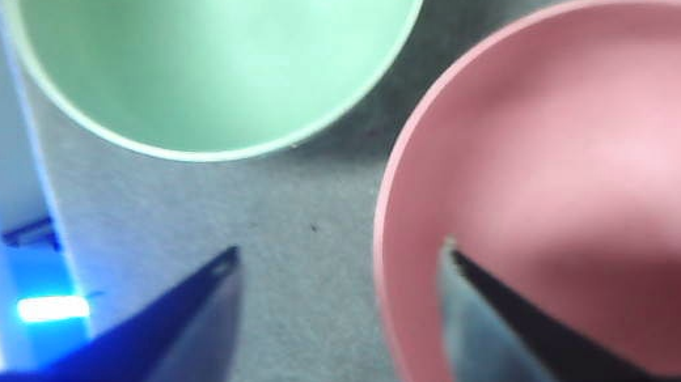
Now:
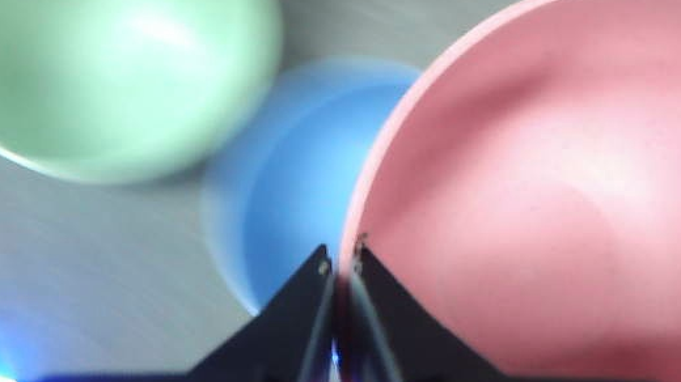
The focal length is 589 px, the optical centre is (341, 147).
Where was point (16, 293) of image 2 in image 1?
[116, 280]
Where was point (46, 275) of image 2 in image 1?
[150, 263]
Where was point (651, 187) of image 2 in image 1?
out of view
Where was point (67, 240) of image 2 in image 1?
[176, 222]
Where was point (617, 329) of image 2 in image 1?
out of view
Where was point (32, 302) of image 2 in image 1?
[133, 294]
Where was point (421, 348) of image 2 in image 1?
on the gripper
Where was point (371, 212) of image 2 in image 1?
moved
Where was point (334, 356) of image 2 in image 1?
on the gripper
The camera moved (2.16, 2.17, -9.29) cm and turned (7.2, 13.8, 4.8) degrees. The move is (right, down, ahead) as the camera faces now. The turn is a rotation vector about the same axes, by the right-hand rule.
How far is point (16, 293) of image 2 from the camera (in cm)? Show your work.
In image 1: (116, 280)
Lens distortion: small
Corrected for the turn = (116, 280) rotated by (-7.2, -13.8, -4.8) degrees = (-63, 414)
Disparity in y = 414 - 293 = 121 px
Pixels from centre = 414 - 147 = 267 px
Depth = (focal length * move down - pixels from centre * move ahead) / disparity = (589 * 2.17 - 267 * (-9.29)) / 121 = (1278.13 - (-2480.43)) / 121 = 3758.56 / 121 = 31.1 cm
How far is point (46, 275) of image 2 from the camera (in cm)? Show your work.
In image 1: (150, 263)
Lens distortion: small
Corrected for the turn = (150, 263) rotated by (-7.2, -13.8, -4.8) degrees = (-19, 387)
Disparity in y = 387 - 275 = 112 px
Pixels from centre = 387 - 147 = 240 px
Depth = (focal length * move down - pixels from centre * move ahead) / disparity = (589 * 2.17 - 240 * (-9.29)) / 112 = (1278.13 - (-2229.6)) / 112 = 3507.73 / 112 = 31.3 cm
